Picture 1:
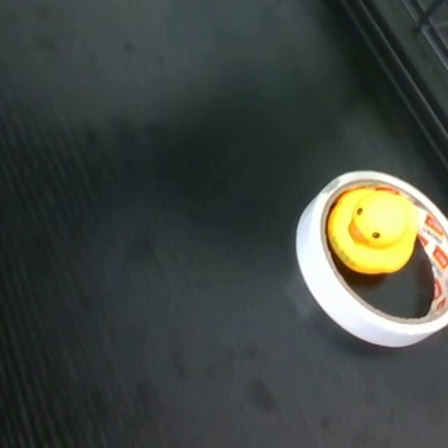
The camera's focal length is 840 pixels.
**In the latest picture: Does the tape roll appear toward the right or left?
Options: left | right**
right

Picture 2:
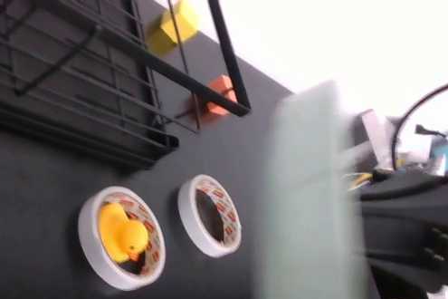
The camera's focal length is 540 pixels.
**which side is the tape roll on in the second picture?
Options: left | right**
left

